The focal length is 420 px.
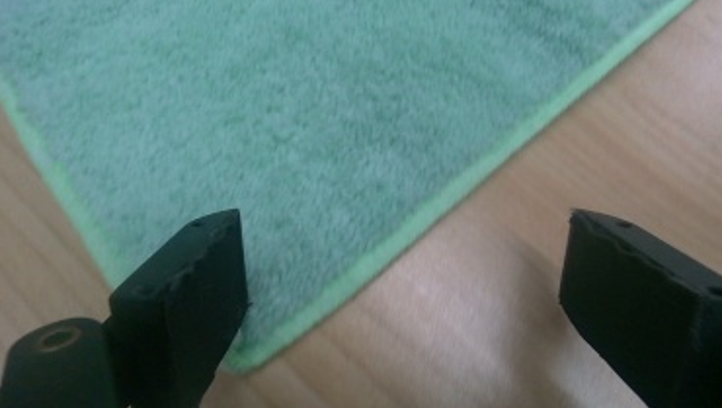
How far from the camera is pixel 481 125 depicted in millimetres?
127

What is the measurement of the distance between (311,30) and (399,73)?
0.034m

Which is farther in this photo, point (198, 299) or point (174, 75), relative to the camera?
point (174, 75)

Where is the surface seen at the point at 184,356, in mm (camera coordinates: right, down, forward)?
(-28, 24, 66)

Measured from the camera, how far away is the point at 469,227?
0.114m

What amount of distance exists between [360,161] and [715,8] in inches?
5.33

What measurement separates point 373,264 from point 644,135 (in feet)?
0.296

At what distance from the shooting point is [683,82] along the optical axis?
0.434 feet

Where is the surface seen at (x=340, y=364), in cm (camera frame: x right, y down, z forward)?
(-0.5, 3.8, 10.1)

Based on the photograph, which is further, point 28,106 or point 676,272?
point 28,106

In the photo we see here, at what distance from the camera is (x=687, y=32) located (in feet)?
0.460

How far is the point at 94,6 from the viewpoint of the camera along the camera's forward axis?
0.149 meters

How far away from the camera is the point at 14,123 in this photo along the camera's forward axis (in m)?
0.130

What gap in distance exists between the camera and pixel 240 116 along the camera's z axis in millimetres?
129

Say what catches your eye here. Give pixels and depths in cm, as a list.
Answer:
- towel [324, 100]: 13.1 cm

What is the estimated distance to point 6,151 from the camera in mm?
126

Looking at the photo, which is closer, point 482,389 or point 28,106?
point 482,389
